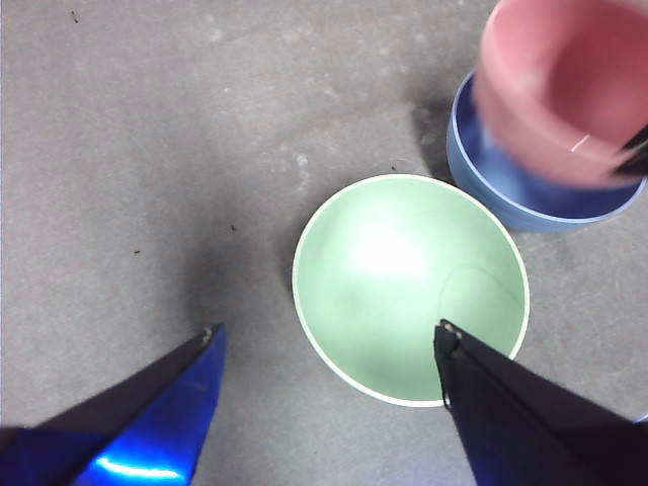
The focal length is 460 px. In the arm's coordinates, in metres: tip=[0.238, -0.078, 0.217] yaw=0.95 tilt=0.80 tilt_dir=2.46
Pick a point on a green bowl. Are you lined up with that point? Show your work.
Green bowl: at (410, 289)
Spot straight below the gripper: (312, 410)
Offset right in the picture ≈ 0.074 m
Offset up in the picture ≈ 0.089 m
Picture right, in the arm's axes = (cos(yaw), sin(yaw)) = (cos(0.95), sin(0.95)) = (0.582, 0.813)
Picture up, in the arm's axes = (-sin(yaw), cos(yaw)) = (-0.813, 0.582)
Move = offset right × picture right + offset up × picture up = 0.074 × (0.582, 0.813) + 0.089 × (-0.813, 0.582) = (-0.029, 0.112) m
Target = tip + move = (0.238, -0.078) + (-0.029, 0.112) = (0.209, 0.034) m
Length of the move = √((-0.029)² + 0.112²) = 0.116 m
Lined up (within 0.02 m)? 0.116 ≥ 0.02, so no
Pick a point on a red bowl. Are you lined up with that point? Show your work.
Red bowl: at (557, 86)
Spot straight below the gripper: (312, 410)
Offset right in the picture ≈ 0.191 m
Offset up in the picture ≈ 0.241 m
Picture right, in the arm's axes = (cos(yaw), sin(yaw)) = (cos(0.95), sin(0.95)) = (0.582, 0.813)
Picture up, in the arm's axes = (-sin(yaw), cos(yaw)) = (-0.813, 0.582)
Move = offset right × picture right + offset up × picture up = 0.191 × (0.582, 0.813) + 0.241 × (-0.813, 0.582) = (-0.085, 0.296) m
Target = tip + move = (0.238, -0.078) + (-0.085, 0.296) = (0.153, 0.218) m
Length of the move = √((-0.085)² + 0.296²) = 0.308 m
Lined up (within 0.02 m)? 0.308 ≥ 0.02, so no
